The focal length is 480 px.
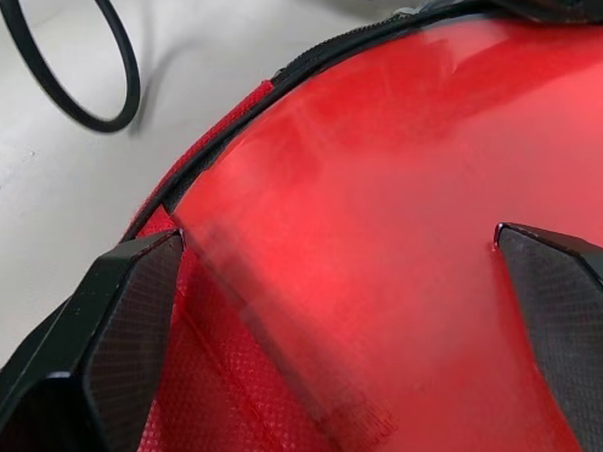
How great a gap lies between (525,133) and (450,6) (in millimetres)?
51

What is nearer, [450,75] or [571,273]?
[571,273]

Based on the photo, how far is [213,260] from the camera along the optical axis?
107 millimetres

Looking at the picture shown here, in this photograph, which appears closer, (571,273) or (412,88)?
(571,273)

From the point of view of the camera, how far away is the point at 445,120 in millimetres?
120

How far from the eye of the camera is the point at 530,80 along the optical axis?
12.5cm

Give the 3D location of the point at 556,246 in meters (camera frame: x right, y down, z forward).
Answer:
(0.043, 0.003, 0.082)

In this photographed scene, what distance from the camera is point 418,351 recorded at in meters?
0.102

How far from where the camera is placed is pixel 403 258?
0.105 m

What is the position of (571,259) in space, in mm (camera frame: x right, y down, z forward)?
(43, 5, 77)

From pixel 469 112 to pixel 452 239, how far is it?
36 mm

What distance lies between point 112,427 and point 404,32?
0.423 ft

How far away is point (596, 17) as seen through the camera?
126 millimetres

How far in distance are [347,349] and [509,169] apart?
0.186ft

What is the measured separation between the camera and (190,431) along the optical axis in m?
0.087

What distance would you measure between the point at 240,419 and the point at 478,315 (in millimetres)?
52

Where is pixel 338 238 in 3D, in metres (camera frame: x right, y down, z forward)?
(0.008, 0.003, 0.109)

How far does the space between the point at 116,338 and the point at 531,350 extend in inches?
2.82

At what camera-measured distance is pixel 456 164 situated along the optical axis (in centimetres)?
11.4

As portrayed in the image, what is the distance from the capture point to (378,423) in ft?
0.306

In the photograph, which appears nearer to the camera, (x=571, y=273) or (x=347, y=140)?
(x=571, y=273)
